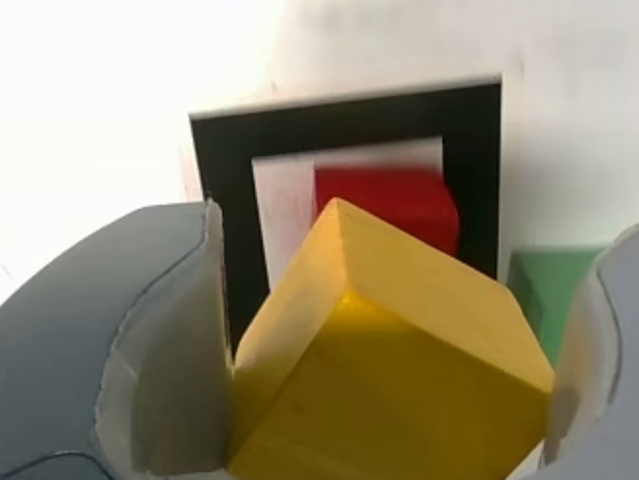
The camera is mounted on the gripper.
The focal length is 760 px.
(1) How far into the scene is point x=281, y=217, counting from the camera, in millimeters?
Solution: 262 mm
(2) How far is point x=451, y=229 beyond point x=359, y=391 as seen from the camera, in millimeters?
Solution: 112 mm
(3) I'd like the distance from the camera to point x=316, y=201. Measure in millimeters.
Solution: 249 mm
